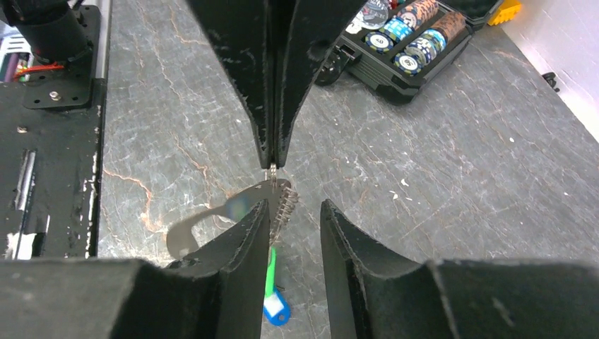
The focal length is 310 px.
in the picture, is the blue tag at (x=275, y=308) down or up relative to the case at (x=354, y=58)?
Down
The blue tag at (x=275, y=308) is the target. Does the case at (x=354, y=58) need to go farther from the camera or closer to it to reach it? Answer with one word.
Closer
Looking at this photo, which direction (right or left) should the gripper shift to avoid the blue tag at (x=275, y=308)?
Right
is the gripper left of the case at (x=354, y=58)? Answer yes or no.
Yes
